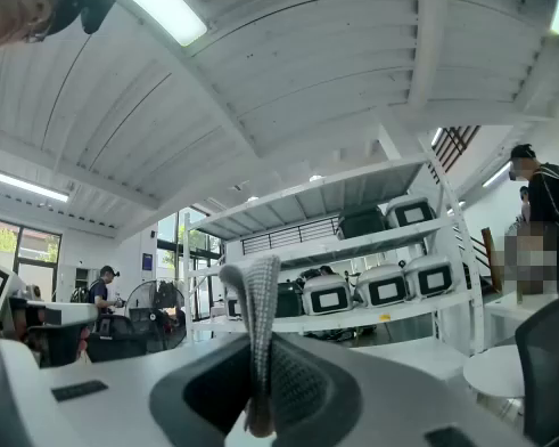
Please tell me the depth of the point at 334,216 as seen from the camera. Give it in m.
approximately 1.65 meters
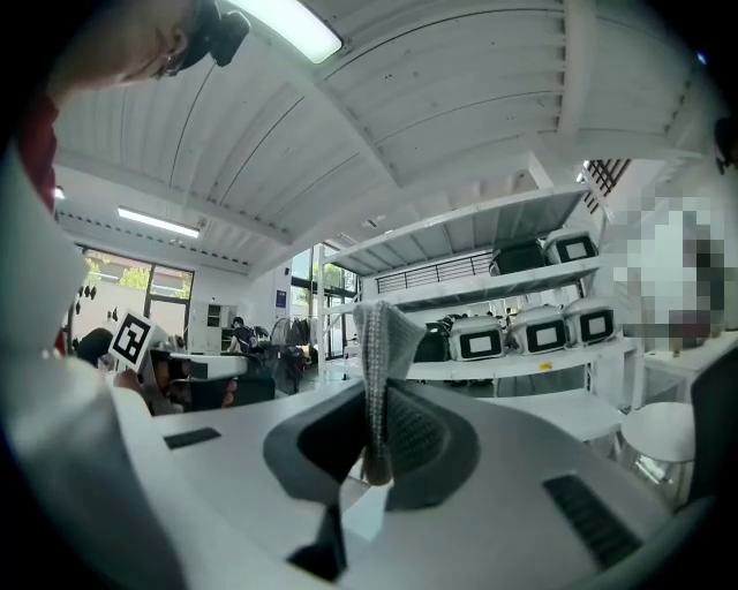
Please tell me the depth of the point at 249,296 as seen from the camera. Give it in m.
approximately 3.41 meters
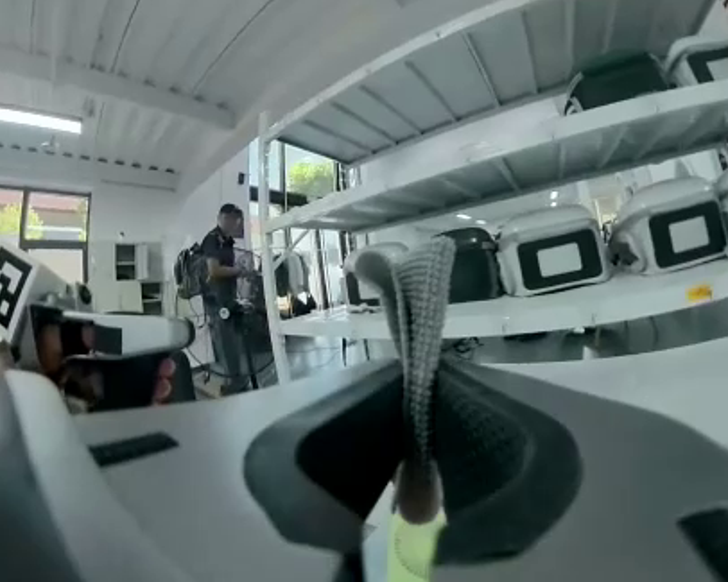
Please tell me the depth of the point at 284,172 as seen from the camera. Give it in m.
approximately 4.98 meters
